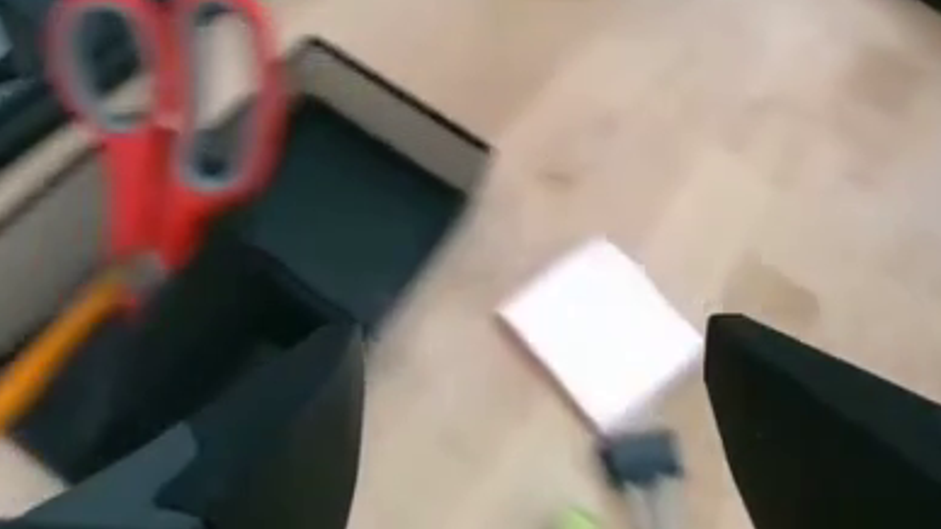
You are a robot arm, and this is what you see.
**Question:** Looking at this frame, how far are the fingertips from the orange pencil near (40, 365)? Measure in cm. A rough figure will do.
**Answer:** approximately 26 cm

